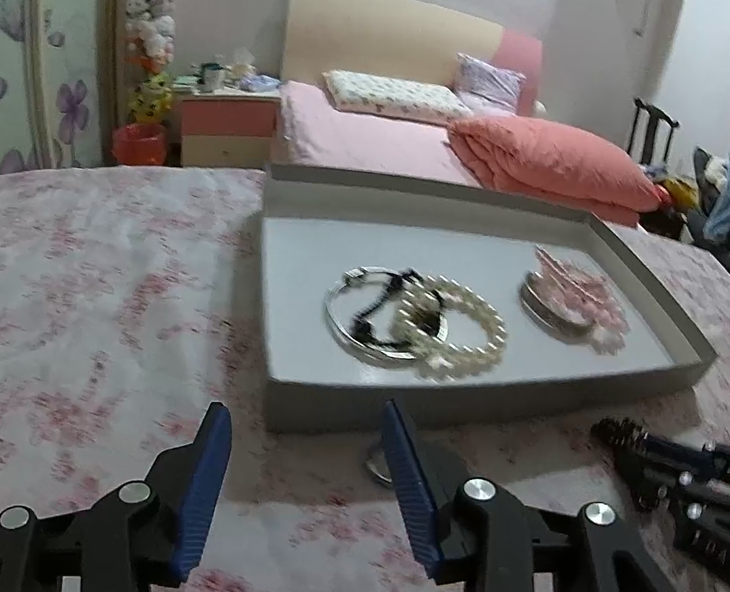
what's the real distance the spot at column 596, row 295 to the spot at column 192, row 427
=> Roughly 12.1 in in a straight line.
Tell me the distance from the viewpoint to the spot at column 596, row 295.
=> It's about 12.1 in away.
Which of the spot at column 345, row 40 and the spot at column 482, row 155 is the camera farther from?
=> The spot at column 345, row 40 lies farther out.
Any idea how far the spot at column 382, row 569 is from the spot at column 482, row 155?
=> About 55.9 in apart.
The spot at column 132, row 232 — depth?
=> The spot at column 132, row 232 sits about 10.0 in away.
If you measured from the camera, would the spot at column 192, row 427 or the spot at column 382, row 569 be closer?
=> That's the spot at column 382, row 569.
